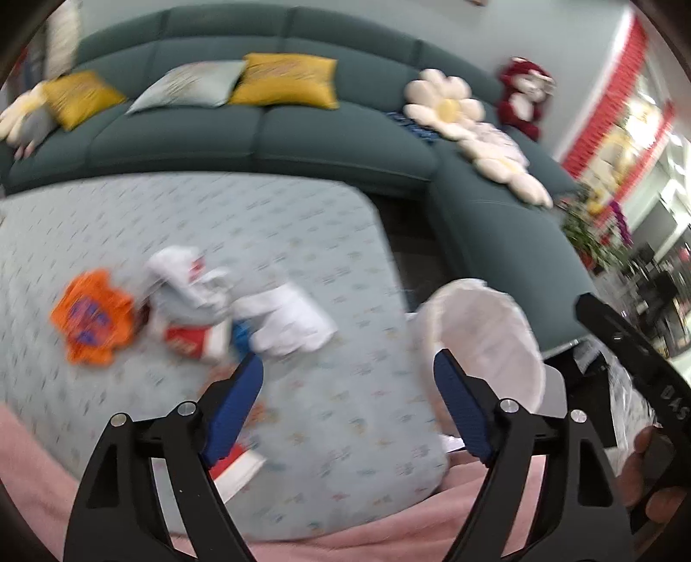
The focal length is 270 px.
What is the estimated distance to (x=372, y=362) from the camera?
323 mm

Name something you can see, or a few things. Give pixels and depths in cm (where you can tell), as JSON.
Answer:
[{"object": "white tissue wad", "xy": [290, 324], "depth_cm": 28.8}, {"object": "red-and-white carton", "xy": [194, 342], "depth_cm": 24.1}, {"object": "orange wrapper", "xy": [93, 320]}, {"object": "red-and-white scrap", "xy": [238, 467], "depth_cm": 19.5}, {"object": "grey-white crumple", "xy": [186, 285], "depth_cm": 24.2}, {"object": "counter", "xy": [302, 242], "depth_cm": 41.3}]

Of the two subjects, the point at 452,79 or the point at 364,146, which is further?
the point at 452,79

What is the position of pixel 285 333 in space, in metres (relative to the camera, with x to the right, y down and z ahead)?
(-0.067, 0.058, 0.282)

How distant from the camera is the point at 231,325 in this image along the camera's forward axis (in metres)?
0.283

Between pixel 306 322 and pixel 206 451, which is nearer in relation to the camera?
pixel 206 451

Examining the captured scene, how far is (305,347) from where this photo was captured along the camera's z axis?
0.262 m

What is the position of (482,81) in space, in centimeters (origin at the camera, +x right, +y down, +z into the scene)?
(86.8, -127.8, 117.5)

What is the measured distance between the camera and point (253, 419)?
24.3 centimetres

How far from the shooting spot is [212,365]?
0.264 meters

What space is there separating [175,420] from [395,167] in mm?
1003

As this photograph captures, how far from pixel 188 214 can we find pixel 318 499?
0.453 meters

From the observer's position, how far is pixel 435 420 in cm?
29.3

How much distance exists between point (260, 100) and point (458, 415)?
111.3 cm

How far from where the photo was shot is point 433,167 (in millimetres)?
956

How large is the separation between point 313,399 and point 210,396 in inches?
8.40

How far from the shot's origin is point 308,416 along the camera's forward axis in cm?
26.3
